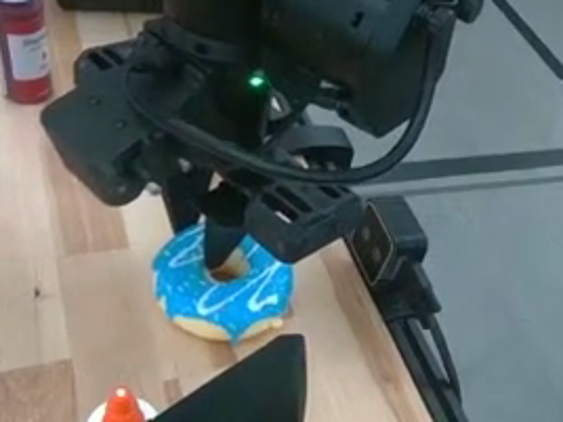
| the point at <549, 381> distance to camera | 57.1 inches |
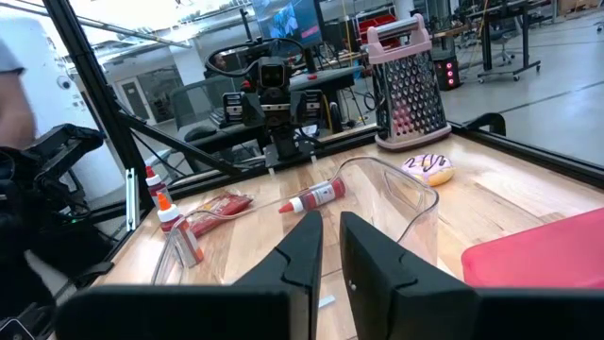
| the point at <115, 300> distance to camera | 1.4 inches |
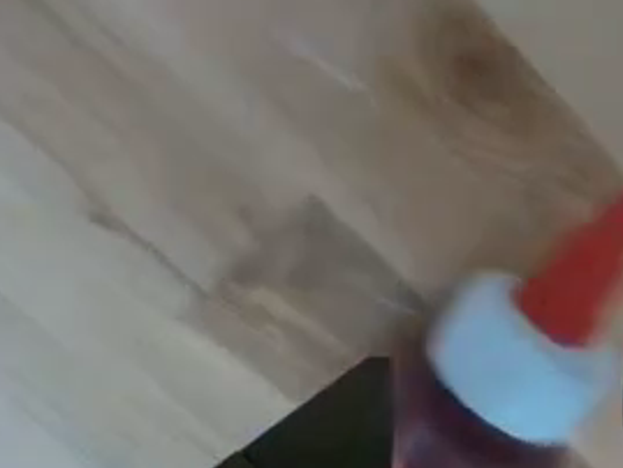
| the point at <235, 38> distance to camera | 5.3 inches |
